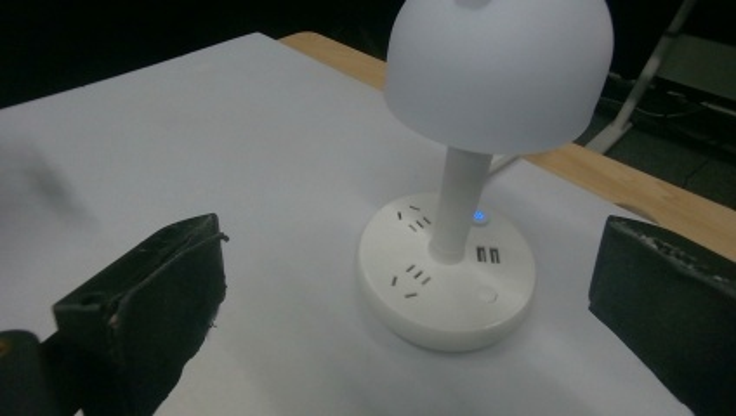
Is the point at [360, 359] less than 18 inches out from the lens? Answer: Yes
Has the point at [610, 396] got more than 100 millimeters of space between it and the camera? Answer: Yes
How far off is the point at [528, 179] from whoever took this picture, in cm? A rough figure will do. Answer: 35 centimeters
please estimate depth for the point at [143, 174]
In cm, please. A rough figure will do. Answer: 34 centimeters
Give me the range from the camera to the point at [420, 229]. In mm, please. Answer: 261 millimeters
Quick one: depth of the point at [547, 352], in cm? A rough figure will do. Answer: 23 centimeters
